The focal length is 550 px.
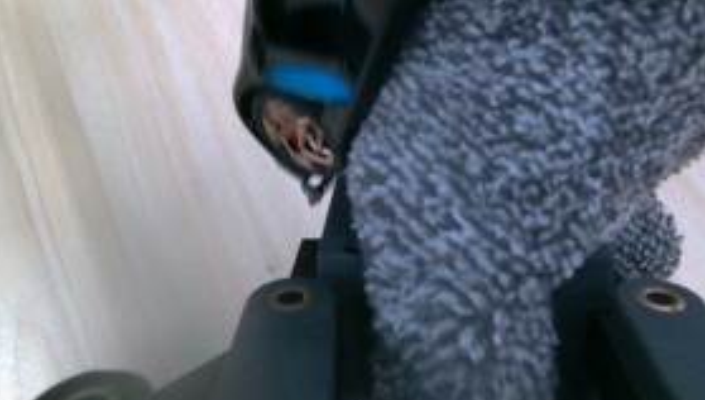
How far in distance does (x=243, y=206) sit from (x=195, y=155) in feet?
0.095

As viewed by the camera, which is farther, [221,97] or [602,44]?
[221,97]

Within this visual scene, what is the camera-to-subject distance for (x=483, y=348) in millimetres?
68

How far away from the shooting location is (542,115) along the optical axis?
0.066 metres

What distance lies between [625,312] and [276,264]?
0.133 metres

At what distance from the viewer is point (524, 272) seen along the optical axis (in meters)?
0.069

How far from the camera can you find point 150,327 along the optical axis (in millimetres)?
183

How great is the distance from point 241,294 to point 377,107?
0.406 feet

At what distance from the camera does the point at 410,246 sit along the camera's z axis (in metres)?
0.072

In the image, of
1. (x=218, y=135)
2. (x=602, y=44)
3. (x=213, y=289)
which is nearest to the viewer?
(x=602, y=44)

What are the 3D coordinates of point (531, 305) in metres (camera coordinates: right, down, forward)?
(0.023, 0.013, 0.069)

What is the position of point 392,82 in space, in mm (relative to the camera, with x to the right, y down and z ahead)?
(6, -16, 73)

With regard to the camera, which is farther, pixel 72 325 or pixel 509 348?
pixel 72 325

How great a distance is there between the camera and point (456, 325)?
69 millimetres

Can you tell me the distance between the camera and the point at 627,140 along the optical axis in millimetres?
65

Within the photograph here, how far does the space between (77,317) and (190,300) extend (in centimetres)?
3.7

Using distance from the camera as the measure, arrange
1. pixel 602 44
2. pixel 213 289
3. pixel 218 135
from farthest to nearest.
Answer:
pixel 218 135, pixel 213 289, pixel 602 44

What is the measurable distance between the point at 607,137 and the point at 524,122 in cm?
1.0

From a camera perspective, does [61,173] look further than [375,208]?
Yes

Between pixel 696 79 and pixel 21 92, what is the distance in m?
0.242

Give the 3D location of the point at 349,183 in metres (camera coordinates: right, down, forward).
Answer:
(0.000, -0.002, 0.078)

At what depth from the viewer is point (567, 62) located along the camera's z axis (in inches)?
2.53

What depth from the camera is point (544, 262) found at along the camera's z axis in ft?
0.225
